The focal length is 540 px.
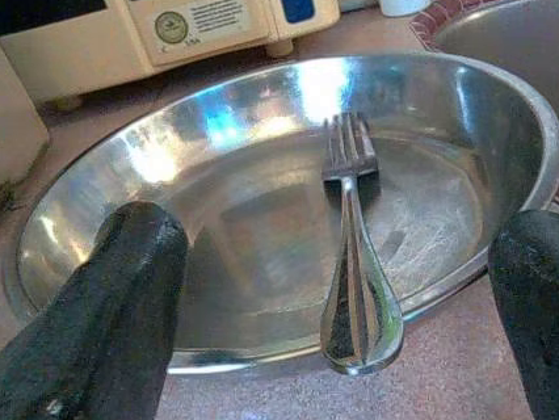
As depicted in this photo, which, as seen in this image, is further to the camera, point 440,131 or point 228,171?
point 228,171

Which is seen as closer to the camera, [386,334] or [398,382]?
[386,334]

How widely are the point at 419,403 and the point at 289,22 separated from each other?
9.89 inches

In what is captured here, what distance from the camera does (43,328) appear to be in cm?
6.7

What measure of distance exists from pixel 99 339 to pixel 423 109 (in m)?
0.17

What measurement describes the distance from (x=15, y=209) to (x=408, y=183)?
188 millimetres

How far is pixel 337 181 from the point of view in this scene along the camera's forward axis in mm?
211

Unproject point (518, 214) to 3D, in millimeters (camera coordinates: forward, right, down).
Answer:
(94, 44, 1)

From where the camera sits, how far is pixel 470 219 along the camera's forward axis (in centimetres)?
17.1

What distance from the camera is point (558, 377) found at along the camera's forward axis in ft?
0.24

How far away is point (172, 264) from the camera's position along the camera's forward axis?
0.304ft

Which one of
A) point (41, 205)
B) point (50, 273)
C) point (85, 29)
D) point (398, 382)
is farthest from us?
point (85, 29)

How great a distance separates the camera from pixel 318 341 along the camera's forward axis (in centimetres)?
11.4

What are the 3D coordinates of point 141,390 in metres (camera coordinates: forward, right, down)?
(0.075, -0.020, 0.026)

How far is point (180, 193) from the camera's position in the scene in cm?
22.1

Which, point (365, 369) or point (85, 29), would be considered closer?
point (365, 369)

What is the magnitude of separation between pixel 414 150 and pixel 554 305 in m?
0.14

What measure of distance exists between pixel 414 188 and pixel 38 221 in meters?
0.13

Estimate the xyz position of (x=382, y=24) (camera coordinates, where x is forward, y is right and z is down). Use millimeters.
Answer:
(372, 73, -131)

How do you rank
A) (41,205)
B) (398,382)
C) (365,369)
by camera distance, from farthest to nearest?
(41,205) → (398,382) → (365,369)

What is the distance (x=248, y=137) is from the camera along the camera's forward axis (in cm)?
23.8

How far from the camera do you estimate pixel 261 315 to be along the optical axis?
0.17m

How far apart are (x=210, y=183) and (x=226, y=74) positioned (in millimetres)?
137
